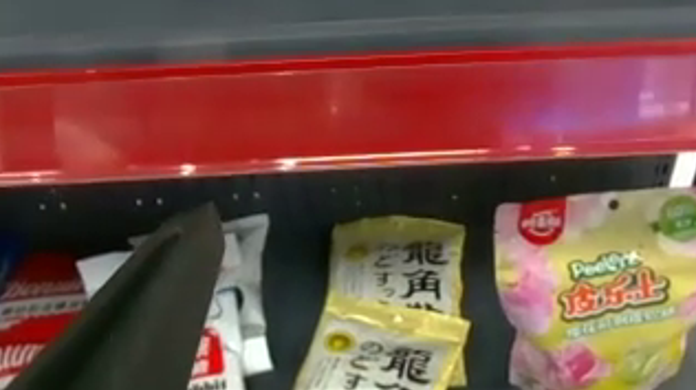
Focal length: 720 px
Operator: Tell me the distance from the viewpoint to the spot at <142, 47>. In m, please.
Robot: about 0.257 m
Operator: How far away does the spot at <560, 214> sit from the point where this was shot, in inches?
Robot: about 19.5 in
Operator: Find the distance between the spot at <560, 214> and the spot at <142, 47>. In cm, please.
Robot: about 32.8 cm
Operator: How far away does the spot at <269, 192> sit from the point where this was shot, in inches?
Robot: about 28.8 in
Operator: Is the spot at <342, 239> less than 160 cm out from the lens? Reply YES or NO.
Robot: YES
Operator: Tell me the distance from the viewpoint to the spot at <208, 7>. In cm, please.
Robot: about 27.3 cm
